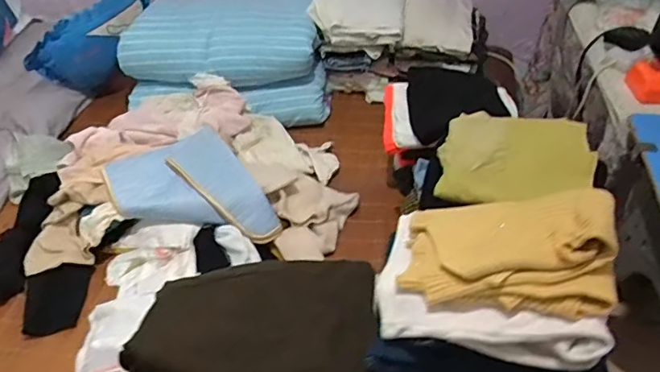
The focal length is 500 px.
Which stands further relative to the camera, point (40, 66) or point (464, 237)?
point (40, 66)

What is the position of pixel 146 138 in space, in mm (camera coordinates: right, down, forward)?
(-521, -134, 1413)

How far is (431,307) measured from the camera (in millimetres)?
668

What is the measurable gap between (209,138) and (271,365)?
71.5cm

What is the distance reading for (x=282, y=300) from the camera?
0.783m

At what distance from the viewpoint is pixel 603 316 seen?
579 mm

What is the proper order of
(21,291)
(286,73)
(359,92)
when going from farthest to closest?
(359,92)
(286,73)
(21,291)

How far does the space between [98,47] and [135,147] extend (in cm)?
44.6

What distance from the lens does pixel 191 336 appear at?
0.728 meters

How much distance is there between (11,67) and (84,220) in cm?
97.2

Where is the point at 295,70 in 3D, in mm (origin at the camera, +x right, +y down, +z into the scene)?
(-107, -360, 1549)

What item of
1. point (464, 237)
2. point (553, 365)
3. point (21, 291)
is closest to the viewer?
point (553, 365)

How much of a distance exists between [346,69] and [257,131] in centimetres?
39.0

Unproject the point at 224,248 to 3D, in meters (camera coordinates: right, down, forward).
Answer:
(-0.255, 0.150, 1.197)

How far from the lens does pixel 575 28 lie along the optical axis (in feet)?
5.134

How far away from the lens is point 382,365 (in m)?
0.731

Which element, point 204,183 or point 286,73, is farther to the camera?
point 286,73

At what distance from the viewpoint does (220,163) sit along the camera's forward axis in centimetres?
127.3

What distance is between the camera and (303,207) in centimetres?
138.3

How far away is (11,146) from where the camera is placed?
146.1cm

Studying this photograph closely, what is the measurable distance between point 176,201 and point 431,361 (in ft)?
2.438

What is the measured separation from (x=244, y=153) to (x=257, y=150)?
40 mm

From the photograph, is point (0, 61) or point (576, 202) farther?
point (0, 61)
